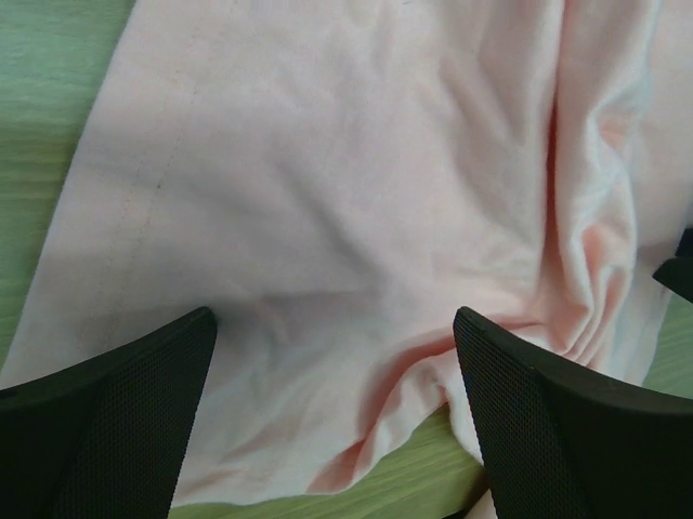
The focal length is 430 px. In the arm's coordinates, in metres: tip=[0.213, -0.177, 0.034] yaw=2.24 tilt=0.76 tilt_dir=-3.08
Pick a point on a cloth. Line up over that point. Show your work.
Cloth: at (338, 173)
Spot straight below the gripper: (306, 298)
Error right in the picture ≈ 0.015 m
Error up in the picture ≈ 0.048 m
Picture right, in the arm's axes = (cos(yaw), sin(yaw)) = (cos(2.24), sin(2.24)) = (-0.620, 0.784)
Picture up, in the arm's axes = (-sin(yaw), cos(yaw)) = (-0.784, -0.620)
Move = error right × picture right + error up × picture up = 0.015 × (-0.620, 0.784) + 0.048 × (-0.784, -0.620) = (-0.047, -0.018) m
Goal = tip + move = (0.213, -0.177) + (-0.047, -0.018) = (0.166, -0.195) m
Distance to move = √((-0.047)² + (-0.018)²) = 0.050 m
Lined up before moving (within 0.02 m)? 0.050 ≥ 0.02, so no
